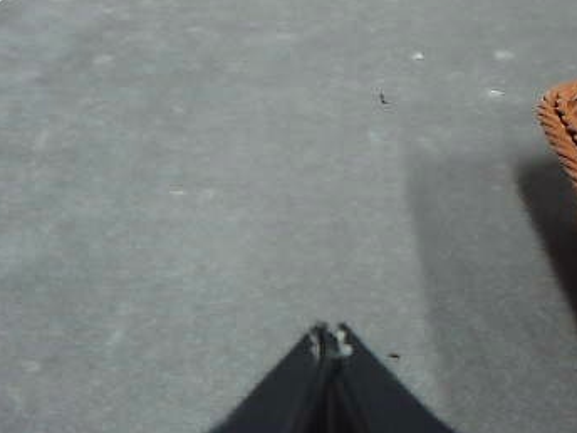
Prompt: Which is farther from the spot the photo was taken from, the spot at <475, 334> or the spot at <406, 93>?
Response: I think the spot at <406, 93>.

Prompt: Depth check: is the spot at <32, 109> in front of the spot at <373, 373> from the camera's point of view?
Response: no

Prompt: Say how far the spot at <406, 93> is from the spot at <373, 373>.
Response: Approximately 41 cm.

Prompt: For the log: distance between the spot at <126, 32> and the spot at <208, 425>?
Response: About 42 cm.

Prompt: Compare the depth of the spot at <126, 32> and the spot at <208, 425>; which is closer to the camera?
Response: Should be the spot at <208, 425>.

